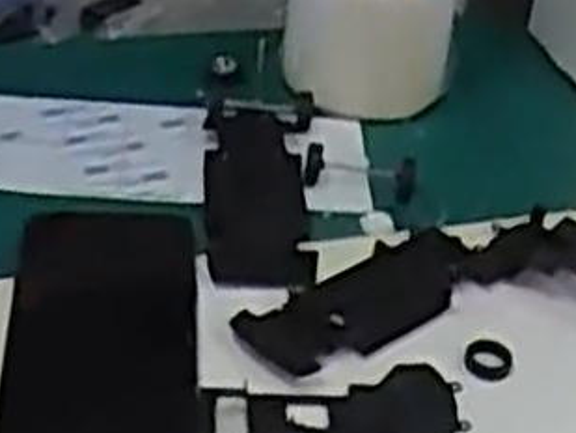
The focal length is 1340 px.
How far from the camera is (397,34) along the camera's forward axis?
2.218ft

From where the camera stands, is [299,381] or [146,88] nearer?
[299,381]

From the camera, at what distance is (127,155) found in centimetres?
65.4

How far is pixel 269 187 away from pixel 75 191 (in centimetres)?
9.0

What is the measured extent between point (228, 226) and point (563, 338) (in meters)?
0.158

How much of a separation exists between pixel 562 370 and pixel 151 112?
248 mm

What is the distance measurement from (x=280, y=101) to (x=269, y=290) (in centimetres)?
14.6

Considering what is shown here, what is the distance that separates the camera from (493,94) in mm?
727

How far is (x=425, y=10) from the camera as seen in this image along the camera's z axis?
0.676 m

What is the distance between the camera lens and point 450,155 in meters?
0.667

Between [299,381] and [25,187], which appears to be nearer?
[299,381]

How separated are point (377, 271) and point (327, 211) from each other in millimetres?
51

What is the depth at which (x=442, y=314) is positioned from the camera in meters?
0.569

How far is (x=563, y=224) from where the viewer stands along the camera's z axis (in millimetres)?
616

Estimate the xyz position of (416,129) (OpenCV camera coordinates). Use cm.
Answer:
(6.7, -4.5, 69.3)

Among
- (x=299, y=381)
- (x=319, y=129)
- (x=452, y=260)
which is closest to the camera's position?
(x=299, y=381)

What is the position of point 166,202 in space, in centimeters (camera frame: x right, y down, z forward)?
(-5.6, -0.6, 62.6)

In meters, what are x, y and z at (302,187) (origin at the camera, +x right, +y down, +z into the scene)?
(0.007, -0.014, 0.636)

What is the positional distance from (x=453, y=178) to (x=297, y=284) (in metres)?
0.116

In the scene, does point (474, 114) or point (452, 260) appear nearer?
point (452, 260)

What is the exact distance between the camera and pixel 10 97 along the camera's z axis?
682 mm

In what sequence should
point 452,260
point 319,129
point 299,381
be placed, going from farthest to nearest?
point 319,129 > point 452,260 > point 299,381

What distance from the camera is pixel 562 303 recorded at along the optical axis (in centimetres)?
58.3
